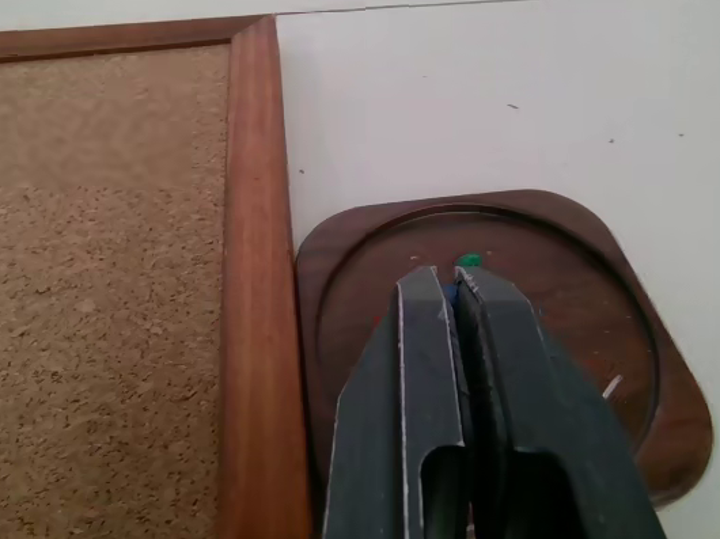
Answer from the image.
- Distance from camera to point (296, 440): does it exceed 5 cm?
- Yes
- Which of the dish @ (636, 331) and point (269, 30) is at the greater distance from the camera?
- Point (269, 30)
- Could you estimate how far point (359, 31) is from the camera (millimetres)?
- 240 mm
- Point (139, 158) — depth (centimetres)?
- 17.1 cm
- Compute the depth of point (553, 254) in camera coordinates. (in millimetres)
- 149 mm
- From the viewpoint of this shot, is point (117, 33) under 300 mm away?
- Yes
